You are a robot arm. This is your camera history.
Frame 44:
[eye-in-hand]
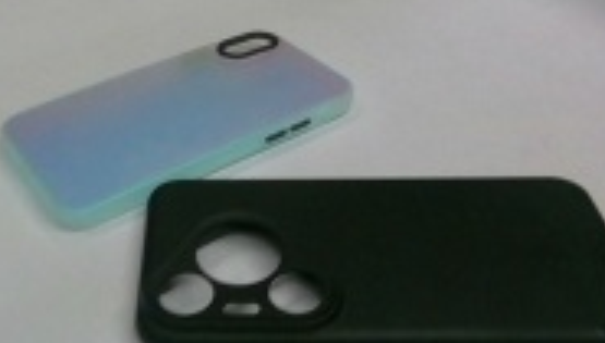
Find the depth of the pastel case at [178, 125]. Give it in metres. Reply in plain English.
The scene depth at the pastel case at [178, 125] is 0.30 metres.
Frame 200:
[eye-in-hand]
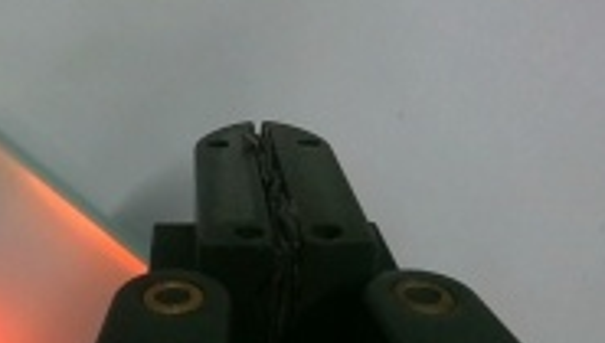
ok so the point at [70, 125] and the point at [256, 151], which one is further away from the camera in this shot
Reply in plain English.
Seen from the camera, of the point at [70, 125] and the point at [256, 151] the further one is the point at [70, 125].
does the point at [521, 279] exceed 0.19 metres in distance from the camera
no
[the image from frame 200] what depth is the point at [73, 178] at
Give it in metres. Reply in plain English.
The distance between the lens and the point at [73, 178] is 0.12 metres.
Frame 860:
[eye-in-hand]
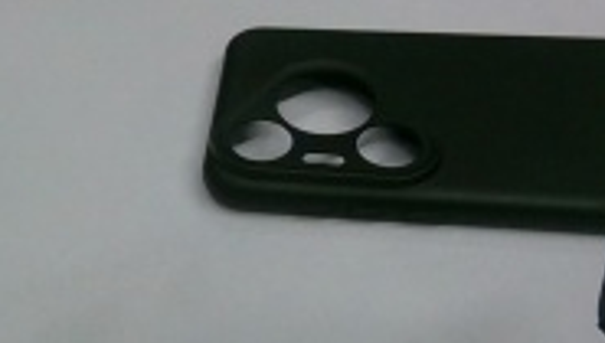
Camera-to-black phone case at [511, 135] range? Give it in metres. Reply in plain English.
From where the picture was taken, the black phone case at [511, 135] is about 0.21 metres away.
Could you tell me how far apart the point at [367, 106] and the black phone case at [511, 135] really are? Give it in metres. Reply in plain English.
The vector from the point at [367, 106] to the black phone case at [511, 135] has a length of 0.04 metres.
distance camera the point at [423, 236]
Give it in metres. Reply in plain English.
From the look of it, the point at [423, 236] is 0.20 metres from the camera.
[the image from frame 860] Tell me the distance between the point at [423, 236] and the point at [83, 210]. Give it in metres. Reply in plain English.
The estimated distance from the point at [83, 210] to the point at [423, 236] is 0.10 metres.
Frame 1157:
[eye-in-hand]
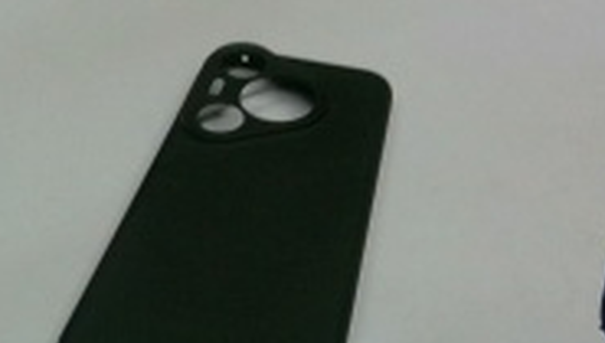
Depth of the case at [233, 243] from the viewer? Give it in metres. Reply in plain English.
In this image, the depth of the case at [233, 243] is roughly 0.22 metres.
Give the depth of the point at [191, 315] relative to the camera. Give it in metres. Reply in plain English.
The range from the camera to the point at [191, 315] is 0.20 metres.
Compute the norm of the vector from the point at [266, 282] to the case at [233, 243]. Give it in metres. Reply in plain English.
In the real scene, the point at [266, 282] and the case at [233, 243] are separated by 0.02 metres, point to point.
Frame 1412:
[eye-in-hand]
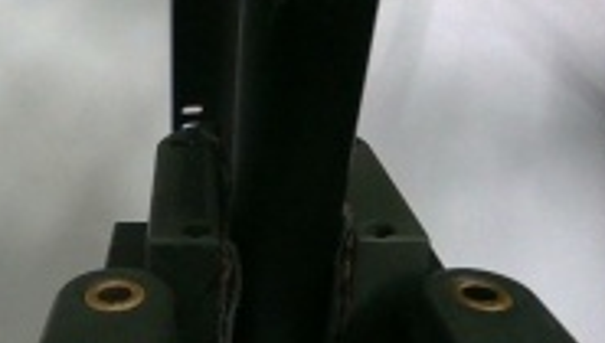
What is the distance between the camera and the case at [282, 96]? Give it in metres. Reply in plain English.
The distance between the lens and the case at [282, 96] is 0.06 metres.
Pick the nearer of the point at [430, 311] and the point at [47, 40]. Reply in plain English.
Of the two, the point at [430, 311] and the point at [47, 40], the one nearest the camera is the point at [430, 311].
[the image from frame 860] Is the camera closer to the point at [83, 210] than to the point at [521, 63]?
yes
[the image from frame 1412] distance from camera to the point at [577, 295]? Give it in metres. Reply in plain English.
The point at [577, 295] is at a depth of 0.26 metres.
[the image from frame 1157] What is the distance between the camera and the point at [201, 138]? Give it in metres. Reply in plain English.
The point at [201, 138] has a depth from the camera of 0.26 metres.
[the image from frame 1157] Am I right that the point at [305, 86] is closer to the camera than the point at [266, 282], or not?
no
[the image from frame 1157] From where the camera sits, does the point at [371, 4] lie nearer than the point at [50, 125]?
no
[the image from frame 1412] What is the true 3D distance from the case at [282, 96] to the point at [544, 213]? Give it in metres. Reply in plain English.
The distance separating the case at [282, 96] and the point at [544, 213] is roughly 0.23 metres.
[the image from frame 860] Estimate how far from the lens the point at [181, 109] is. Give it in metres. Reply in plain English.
The point at [181, 109] is at a depth of 0.23 metres.
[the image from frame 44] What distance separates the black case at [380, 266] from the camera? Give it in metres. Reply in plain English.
The camera is separated from the black case at [380, 266] by 0.24 metres.
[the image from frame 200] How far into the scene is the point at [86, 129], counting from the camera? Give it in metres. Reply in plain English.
Seen from the camera, the point at [86, 129] lies at a depth of 0.12 metres.
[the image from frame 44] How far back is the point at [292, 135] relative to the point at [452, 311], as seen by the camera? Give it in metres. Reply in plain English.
Behind the point at [452, 311], at a greater camera distance, sits the point at [292, 135], by 0.08 metres.
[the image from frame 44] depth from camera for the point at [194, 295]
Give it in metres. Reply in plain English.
The scene depth at the point at [194, 295] is 0.23 metres.
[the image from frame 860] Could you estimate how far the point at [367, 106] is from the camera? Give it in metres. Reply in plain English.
Measured from the camera, the point at [367, 106] is 0.22 metres away.
